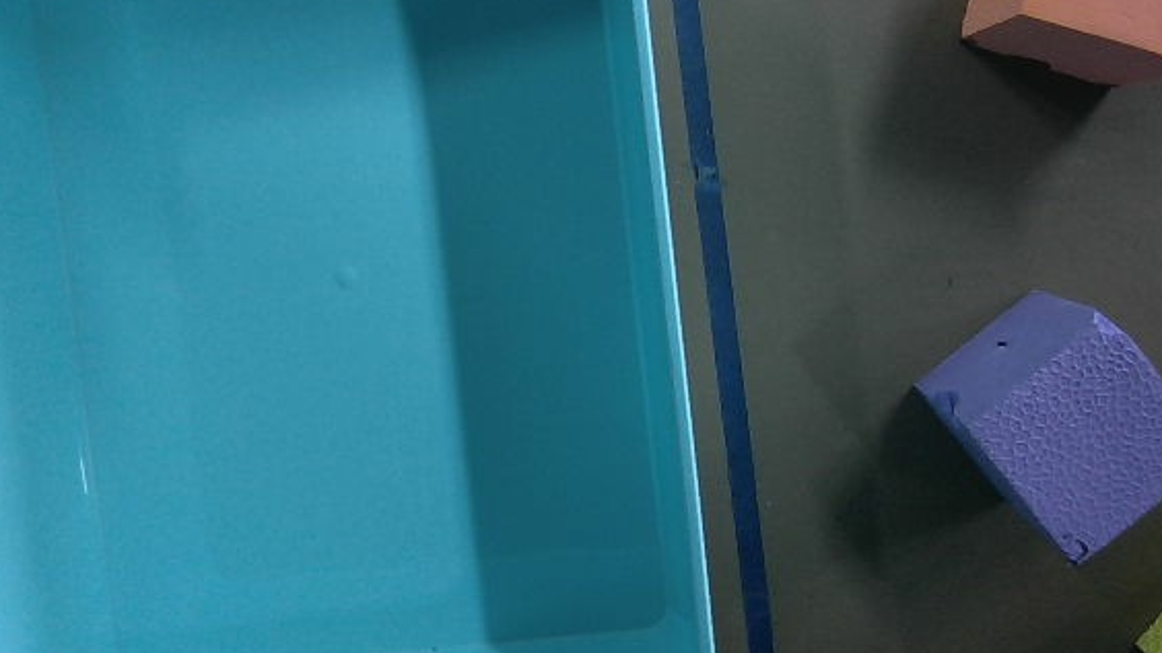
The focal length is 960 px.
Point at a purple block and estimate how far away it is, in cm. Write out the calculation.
Pixel: (1060, 406)
Opposite edges: (993, 479), (1145, 356)
Apparent size = √((1145 − 993)² + (479 − 356)²) = 196 px
Real size ≈ 6.4 cm
Depth = focal length × real size ÷ apparent size = 960 × 6.4 ÷ 196 = 31.3 cm
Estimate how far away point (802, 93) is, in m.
0.368
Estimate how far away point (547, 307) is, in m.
0.371
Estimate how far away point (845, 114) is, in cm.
36.8
